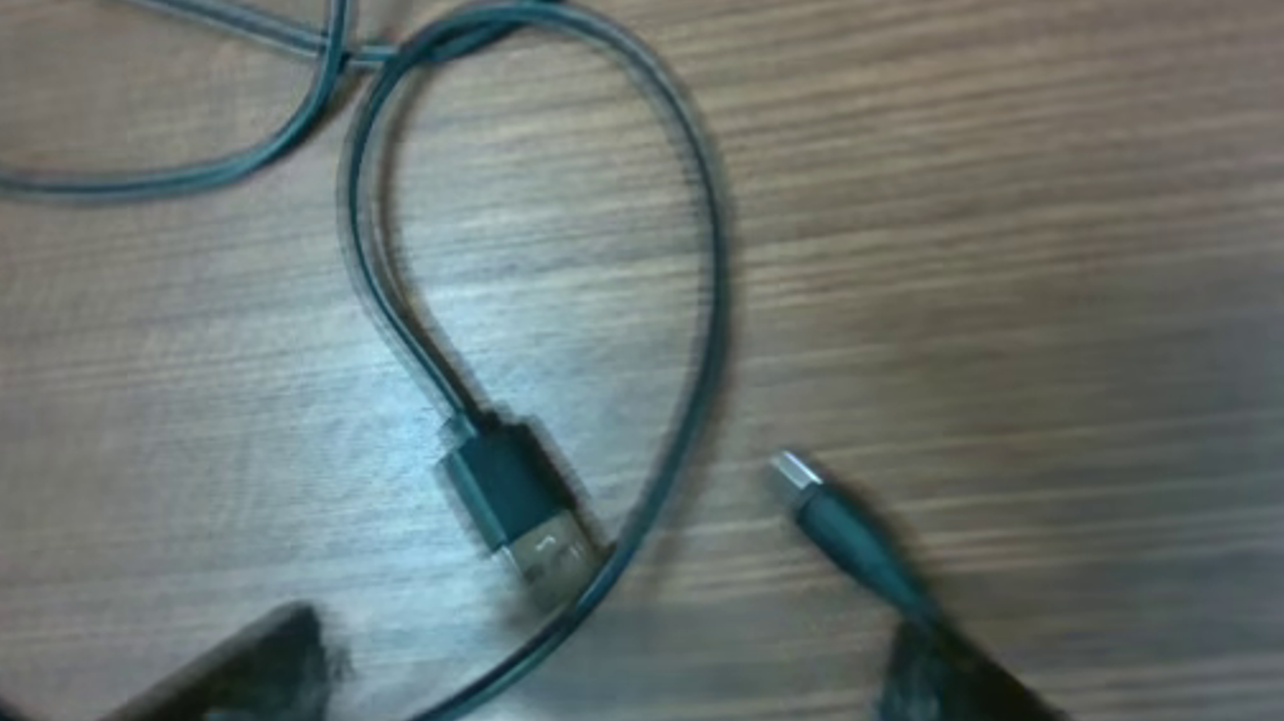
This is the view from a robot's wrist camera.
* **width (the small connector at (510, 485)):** 1.6 centimeters.
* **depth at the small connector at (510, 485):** 13.0 centimeters.
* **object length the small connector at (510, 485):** 3.4 centimeters.
